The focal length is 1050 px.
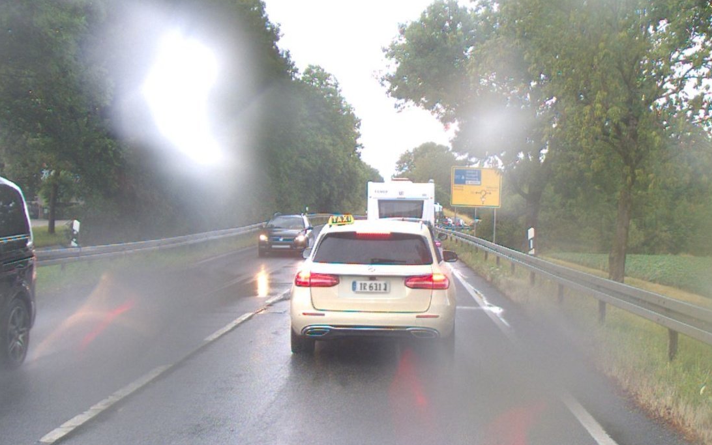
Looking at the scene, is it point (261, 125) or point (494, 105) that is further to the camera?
point (261, 125)

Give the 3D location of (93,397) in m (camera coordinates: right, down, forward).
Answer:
(-2.23, 1.42, 9.16)

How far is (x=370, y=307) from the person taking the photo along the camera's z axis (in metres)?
10.8

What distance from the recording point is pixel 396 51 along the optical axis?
48.2 meters

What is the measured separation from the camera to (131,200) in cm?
3813

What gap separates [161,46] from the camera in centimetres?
3531

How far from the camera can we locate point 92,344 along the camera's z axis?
497 inches

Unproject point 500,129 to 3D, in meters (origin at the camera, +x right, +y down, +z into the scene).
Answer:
(5.84, -3.56, 42.25)

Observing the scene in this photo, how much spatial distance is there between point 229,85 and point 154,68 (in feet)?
17.0

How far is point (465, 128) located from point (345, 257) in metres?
33.5

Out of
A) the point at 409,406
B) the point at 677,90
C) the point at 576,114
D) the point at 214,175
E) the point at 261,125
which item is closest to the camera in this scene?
the point at 409,406

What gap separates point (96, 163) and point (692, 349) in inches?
1129

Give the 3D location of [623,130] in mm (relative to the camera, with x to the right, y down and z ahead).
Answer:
(7687, -2519, 29865)

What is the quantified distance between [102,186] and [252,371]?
2711cm

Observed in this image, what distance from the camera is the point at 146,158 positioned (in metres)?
38.4

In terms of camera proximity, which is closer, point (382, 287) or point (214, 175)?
point (382, 287)

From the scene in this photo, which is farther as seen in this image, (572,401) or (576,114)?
(576,114)

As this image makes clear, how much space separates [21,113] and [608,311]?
81.6 ft

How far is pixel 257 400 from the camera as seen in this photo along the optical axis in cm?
905

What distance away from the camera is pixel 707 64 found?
27.7 m

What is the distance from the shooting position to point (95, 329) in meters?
13.2

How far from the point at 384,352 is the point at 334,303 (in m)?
0.69

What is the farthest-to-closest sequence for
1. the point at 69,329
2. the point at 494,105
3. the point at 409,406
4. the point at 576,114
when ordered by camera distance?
1. the point at 494,105
2. the point at 576,114
3. the point at 69,329
4. the point at 409,406
